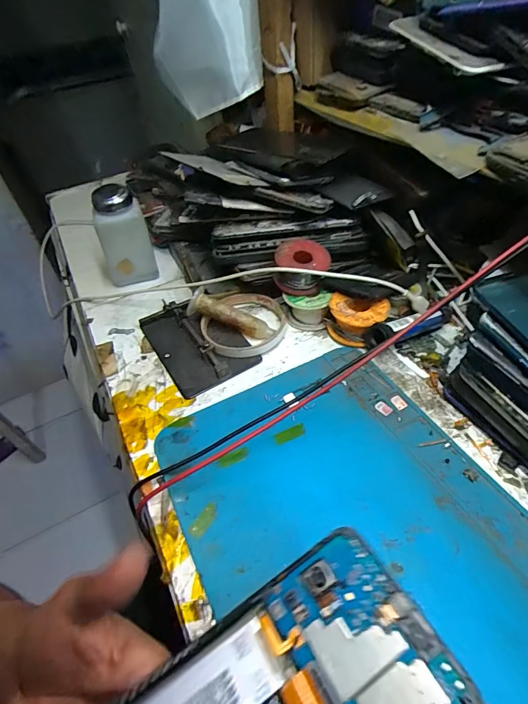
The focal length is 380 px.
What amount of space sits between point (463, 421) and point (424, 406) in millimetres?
29

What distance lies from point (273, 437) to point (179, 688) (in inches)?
6.72

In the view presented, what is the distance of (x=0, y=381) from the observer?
1.556 meters

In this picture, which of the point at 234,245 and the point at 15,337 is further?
the point at 15,337

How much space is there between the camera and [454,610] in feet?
0.705

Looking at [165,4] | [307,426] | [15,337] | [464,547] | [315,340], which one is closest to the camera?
[464,547]

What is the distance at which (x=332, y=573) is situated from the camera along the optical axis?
16.1cm

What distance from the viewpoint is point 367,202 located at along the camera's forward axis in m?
0.368

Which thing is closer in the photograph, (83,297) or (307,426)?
(307,426)

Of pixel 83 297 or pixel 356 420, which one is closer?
pixel 356 420

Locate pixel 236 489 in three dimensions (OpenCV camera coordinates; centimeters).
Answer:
(-2.0, 9.7, 27.2)

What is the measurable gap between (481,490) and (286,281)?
0.762 ft

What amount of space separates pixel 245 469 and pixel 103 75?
2426mm

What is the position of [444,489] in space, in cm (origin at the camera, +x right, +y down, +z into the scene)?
(12.3, 9.3, 26.1)

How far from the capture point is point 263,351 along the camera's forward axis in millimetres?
358

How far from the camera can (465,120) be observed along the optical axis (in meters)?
0.319

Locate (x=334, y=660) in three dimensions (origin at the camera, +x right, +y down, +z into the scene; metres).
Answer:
(0.026, 0.113, 0.141)

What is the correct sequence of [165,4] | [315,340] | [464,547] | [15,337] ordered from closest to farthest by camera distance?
[464,547]
[315,340]
[165,4]
[15,337]

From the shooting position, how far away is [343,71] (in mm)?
417

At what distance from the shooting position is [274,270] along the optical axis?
36.0 cm

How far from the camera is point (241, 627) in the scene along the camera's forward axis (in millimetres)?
156

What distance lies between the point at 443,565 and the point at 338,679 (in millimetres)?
123

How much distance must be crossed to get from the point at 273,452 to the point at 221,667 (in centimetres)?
15.2
